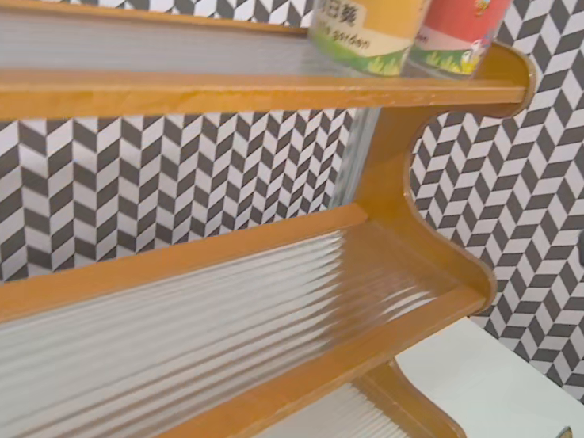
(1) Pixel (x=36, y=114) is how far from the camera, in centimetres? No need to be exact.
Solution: 16
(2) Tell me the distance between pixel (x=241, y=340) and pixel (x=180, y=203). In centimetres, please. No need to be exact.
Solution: 40
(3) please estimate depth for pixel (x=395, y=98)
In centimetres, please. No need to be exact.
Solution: 28
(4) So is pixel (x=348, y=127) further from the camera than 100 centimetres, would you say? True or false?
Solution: False.
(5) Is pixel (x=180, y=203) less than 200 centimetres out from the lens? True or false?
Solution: True.
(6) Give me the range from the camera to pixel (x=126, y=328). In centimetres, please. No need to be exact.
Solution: 28
